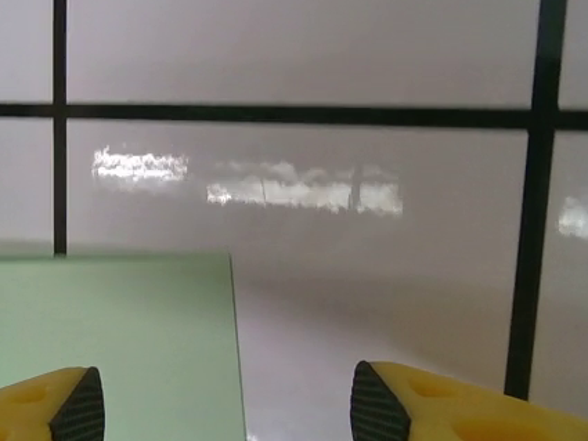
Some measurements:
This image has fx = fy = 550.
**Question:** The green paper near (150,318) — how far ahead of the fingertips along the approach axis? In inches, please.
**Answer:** 1.2

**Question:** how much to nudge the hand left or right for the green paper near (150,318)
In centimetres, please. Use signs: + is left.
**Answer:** 1.7

